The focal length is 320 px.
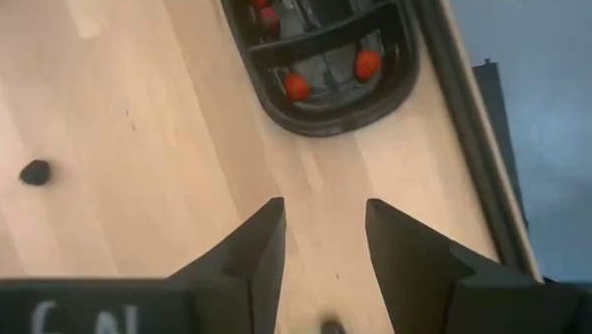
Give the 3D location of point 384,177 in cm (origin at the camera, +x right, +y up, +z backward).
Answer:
(9.0, -1.1, -33.1)

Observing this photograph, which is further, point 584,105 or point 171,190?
point 584,105

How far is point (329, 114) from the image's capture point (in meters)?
0.29

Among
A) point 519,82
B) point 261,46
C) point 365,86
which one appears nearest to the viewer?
point 261,46

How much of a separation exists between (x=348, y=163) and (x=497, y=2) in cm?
106.0

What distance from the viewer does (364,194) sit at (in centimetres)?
33.1

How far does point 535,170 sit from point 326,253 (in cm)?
101.6

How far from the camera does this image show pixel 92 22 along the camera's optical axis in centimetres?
32.5

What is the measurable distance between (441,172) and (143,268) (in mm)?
320

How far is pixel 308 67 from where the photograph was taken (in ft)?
1.03

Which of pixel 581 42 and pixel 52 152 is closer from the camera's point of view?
pixel 52 152

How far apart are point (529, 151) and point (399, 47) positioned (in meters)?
0.98

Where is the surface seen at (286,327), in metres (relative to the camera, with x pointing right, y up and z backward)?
(-0.010, -0.164, -0.330)

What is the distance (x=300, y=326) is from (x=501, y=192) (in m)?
0.24

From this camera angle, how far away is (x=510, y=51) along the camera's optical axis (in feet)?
3.41

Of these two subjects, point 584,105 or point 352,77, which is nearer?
point 352,77

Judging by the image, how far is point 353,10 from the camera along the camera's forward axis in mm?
317

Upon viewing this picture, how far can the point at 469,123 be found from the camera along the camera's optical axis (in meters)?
0.32

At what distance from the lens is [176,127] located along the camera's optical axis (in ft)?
1.08

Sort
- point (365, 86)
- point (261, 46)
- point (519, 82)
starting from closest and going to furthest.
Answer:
point (261, 46)
point (365, 86)
point (519, 82)

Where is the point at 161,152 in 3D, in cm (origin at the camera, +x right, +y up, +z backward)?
(-13.7, 1.5, -32.9)

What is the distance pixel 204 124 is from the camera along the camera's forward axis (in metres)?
0.33

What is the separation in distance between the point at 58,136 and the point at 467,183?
0.42 m
